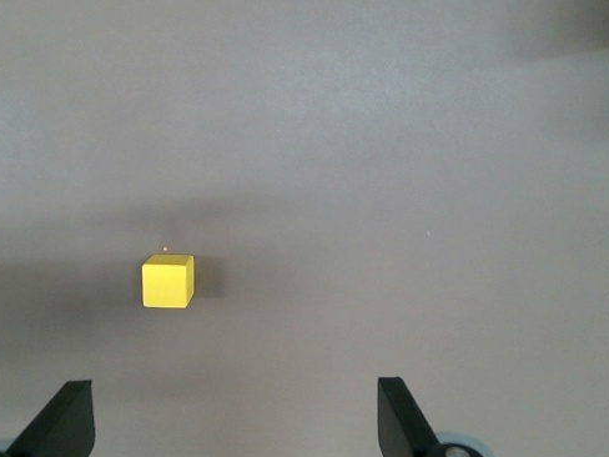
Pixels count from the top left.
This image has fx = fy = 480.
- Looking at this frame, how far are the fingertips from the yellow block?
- 37.4 centimetres.
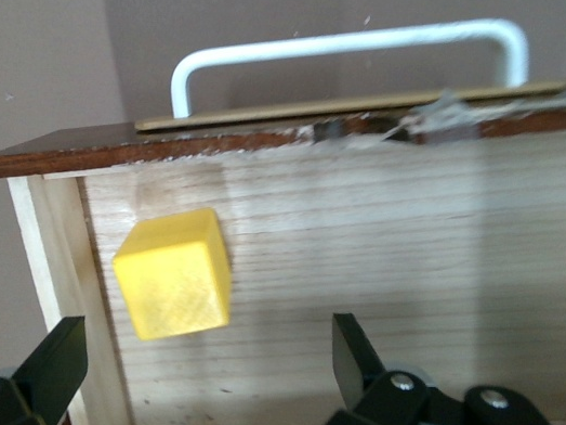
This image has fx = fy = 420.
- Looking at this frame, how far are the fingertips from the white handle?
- 20.1 centimetres.
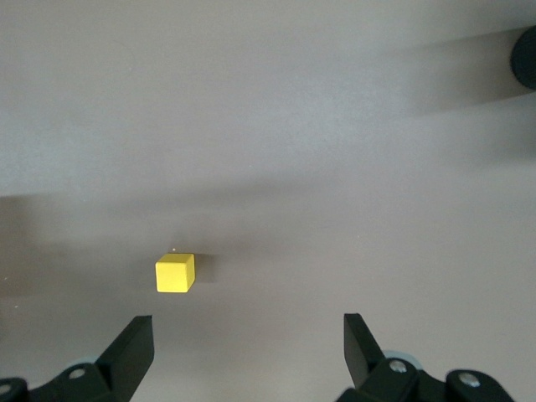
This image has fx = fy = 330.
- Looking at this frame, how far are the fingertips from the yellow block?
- 36.7 centimetres.
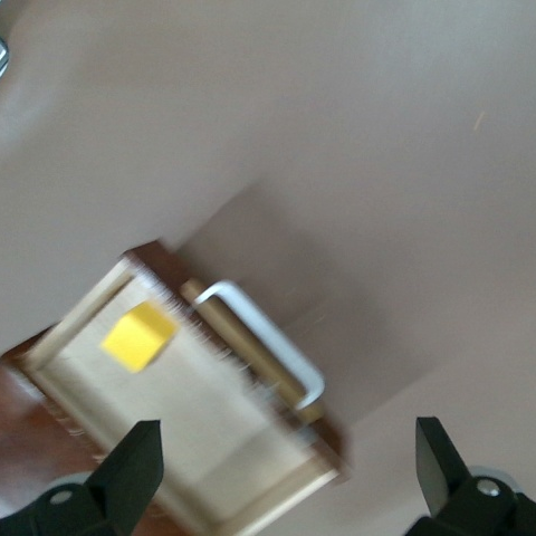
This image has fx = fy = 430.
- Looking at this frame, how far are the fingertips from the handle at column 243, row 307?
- 31.1 centimetres.
